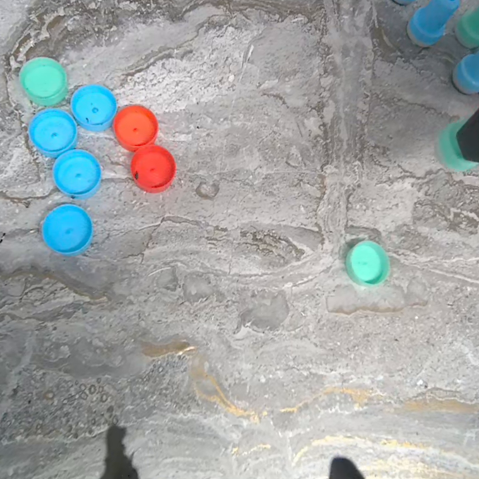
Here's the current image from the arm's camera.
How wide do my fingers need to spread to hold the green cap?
Approximately 2.6 centimetres.
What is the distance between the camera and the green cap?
Approximately 25.2 centimetres.
